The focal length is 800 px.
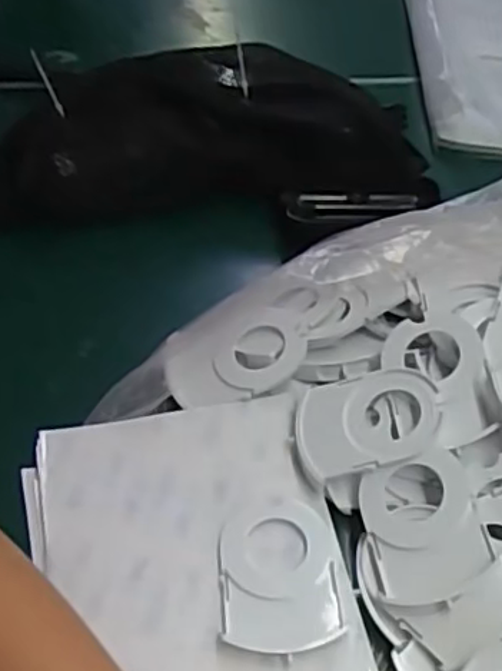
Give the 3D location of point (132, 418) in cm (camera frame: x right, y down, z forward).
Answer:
(-6.4, 4.5, 43.8)

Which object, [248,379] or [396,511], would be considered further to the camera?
[248,379]

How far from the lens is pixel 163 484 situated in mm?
414

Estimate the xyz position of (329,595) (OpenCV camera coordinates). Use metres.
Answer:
(0.037, 0.123, 0.370)

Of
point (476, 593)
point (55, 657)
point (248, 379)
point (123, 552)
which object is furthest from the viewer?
point (248, 379)

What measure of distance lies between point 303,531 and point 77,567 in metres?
0.111

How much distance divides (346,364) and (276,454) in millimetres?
66

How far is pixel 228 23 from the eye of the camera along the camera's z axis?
0.790 meters

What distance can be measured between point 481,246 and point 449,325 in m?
0.059

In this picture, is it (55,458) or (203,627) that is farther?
(55,458)

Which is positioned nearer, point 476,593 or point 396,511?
point 476,593

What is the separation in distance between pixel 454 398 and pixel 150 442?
0.531 feet

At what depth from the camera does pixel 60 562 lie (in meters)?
0.385

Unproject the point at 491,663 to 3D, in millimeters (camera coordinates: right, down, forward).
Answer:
(104, 141, 333)

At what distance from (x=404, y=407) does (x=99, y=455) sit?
0.532ft

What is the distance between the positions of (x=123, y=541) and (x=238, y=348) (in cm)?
13.0

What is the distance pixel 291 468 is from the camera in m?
0.421

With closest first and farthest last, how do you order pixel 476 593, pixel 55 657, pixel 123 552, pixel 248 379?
pixel 55 657, pixel 476 593, pixel 123 552, pixel 248 379

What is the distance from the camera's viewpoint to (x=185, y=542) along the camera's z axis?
394 millimetres

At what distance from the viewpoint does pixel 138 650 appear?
35.2 centimetres

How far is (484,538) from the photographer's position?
14.49 inches

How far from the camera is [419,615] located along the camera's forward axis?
1.185ft

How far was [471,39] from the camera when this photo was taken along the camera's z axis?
2.507 feet
